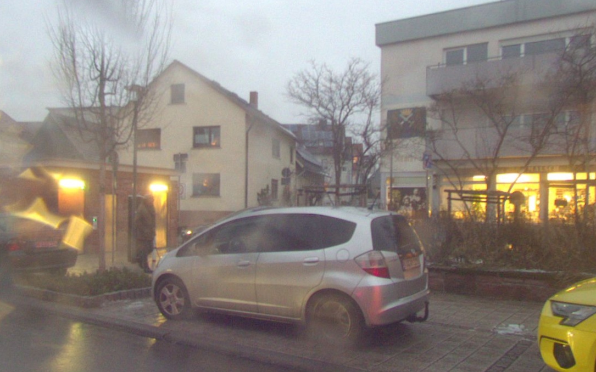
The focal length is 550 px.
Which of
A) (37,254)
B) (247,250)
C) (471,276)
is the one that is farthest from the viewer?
(37,254)

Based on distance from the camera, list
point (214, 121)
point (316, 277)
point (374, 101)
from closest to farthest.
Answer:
point (316, 277) < point (374, 101) < point (214, 121)

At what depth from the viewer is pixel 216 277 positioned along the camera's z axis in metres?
6.81

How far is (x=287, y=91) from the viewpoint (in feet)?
39.0

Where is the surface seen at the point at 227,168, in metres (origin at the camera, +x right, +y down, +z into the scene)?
(-3.95, -0.94, 30.47)

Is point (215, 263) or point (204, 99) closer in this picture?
point (215, 263)

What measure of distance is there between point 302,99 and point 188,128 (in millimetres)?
20870

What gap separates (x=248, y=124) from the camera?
30.9 meters

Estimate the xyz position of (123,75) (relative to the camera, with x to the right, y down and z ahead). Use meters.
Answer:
(-2.92, -1.80, 8.96)

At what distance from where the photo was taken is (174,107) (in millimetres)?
31550

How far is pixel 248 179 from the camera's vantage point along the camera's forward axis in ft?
101

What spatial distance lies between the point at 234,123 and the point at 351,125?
60.4ft

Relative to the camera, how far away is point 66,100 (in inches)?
376

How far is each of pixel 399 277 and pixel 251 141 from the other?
85.2ft

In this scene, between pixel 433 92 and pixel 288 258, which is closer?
pixel 288 258

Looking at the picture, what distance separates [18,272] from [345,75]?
781 cm

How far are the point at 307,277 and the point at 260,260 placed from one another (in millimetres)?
652

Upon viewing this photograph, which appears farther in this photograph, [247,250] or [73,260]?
[73,260]

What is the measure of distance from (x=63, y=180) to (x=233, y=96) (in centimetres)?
2073

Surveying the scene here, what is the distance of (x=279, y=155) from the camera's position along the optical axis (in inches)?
1498

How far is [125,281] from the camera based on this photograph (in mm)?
8928

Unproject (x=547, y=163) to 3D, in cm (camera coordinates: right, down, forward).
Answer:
(983, -84, 2304)

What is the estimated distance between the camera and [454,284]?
934 cm
